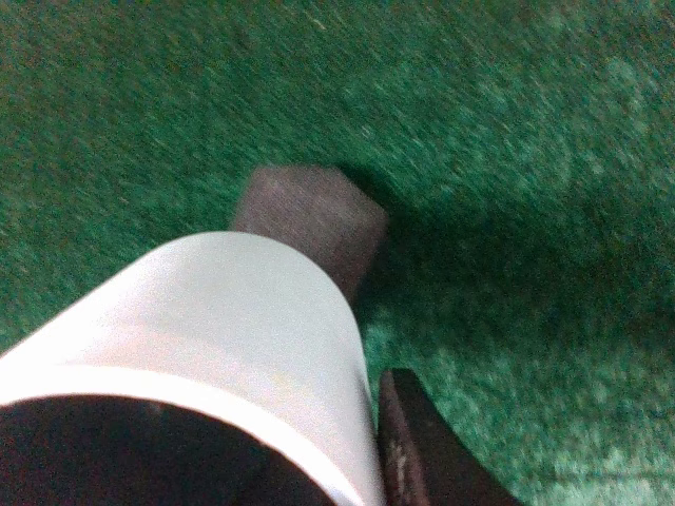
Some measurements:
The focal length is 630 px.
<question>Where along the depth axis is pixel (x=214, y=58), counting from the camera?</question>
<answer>0.254m</answer>
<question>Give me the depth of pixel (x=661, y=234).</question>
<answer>0.268m</answer>
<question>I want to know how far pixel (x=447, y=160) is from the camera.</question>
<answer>0.262m</answer>
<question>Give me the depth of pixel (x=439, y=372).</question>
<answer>0.282m</answer>
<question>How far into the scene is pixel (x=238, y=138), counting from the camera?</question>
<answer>0.260m</answer>
